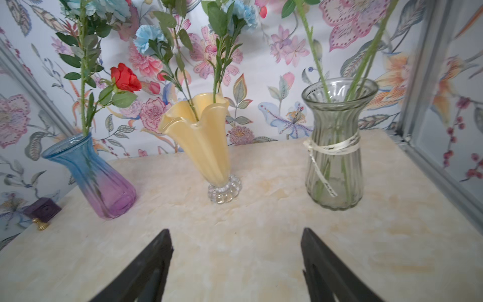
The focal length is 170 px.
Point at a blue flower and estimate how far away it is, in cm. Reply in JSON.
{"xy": [148, 33], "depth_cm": 37.0}
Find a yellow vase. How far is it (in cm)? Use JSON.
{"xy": [200, 136], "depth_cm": 30.2}
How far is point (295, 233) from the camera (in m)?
0.320
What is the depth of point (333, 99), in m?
0.289
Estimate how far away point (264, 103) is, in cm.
51.9
